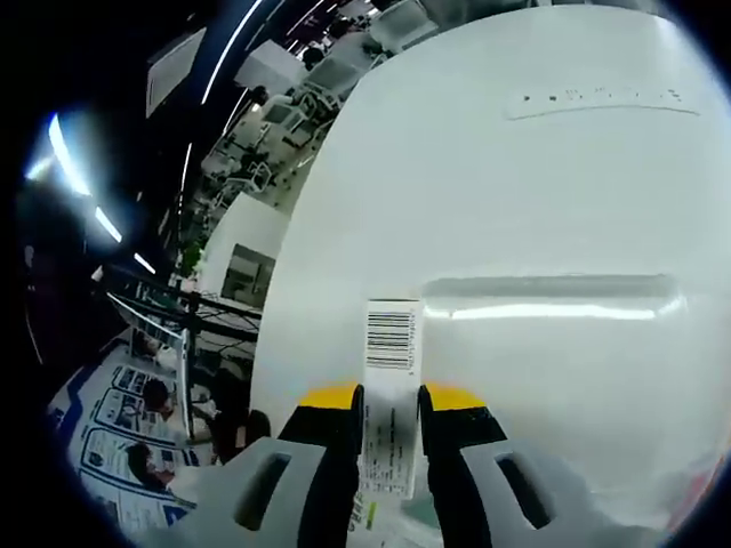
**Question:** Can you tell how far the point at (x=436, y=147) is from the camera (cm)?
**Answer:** 20.6 centimeters

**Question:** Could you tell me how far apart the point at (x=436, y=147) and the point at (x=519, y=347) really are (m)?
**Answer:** 0.190 meters

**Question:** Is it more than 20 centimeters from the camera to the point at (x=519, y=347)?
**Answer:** nope

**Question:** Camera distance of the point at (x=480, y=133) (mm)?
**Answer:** 177 millimeters

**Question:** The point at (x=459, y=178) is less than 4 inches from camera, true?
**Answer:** nope

